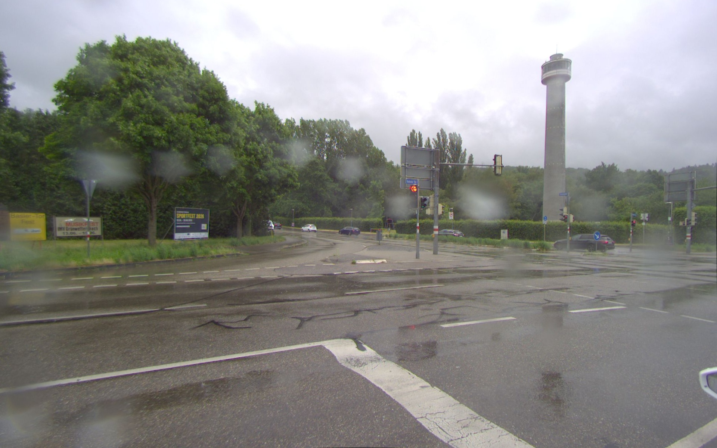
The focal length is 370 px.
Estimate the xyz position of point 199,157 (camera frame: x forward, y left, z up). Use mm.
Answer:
(20557, 9056, 3716)

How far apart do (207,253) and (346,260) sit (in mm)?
7286

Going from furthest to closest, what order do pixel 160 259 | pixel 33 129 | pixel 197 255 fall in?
pixel 33 129 > pixel 197 255 > pixel 160 259

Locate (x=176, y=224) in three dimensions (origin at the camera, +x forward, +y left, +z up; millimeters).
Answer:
(25481, 12784, 131)

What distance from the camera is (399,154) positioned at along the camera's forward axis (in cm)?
2139

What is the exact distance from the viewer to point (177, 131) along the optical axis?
18.4 metres

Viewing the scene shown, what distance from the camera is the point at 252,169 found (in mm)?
29413

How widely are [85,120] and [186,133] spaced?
14.7 feet

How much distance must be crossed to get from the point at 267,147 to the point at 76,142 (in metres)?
12.0

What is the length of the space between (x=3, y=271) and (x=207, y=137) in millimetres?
11455

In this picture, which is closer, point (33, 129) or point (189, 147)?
point (189, 147)

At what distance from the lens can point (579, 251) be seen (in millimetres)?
26413

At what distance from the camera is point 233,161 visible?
75.8 ft

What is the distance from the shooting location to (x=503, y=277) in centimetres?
1098

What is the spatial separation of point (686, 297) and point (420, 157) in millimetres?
15179

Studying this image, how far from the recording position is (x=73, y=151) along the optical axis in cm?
1930

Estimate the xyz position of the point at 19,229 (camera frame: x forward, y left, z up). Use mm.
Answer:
(17866, 16619, -118)

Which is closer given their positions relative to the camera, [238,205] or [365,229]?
[238,205]

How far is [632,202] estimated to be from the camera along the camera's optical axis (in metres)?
70.1

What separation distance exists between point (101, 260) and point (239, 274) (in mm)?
6249

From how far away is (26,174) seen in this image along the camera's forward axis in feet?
116

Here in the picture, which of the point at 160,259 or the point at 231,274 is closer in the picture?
the point at 231,274

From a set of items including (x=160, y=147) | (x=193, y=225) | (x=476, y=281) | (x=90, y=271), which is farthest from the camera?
(x=193, y=225)
